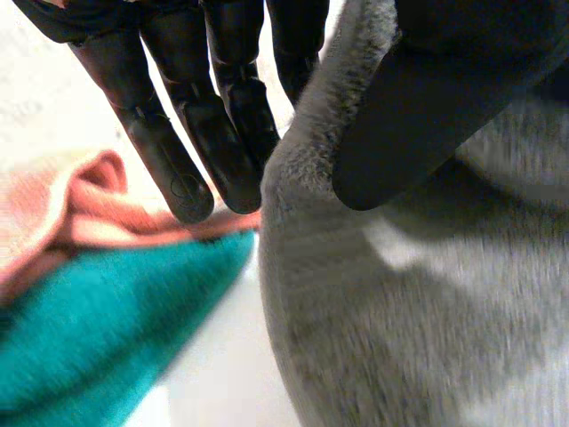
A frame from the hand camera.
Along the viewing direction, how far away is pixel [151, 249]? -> 18.2 centimeters
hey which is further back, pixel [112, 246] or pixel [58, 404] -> pixel [112, 246]
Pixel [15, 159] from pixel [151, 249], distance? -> 39.6 centimeters
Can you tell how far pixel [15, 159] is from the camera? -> 44.8 centimeters
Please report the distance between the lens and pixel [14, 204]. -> 18.4 centimeters
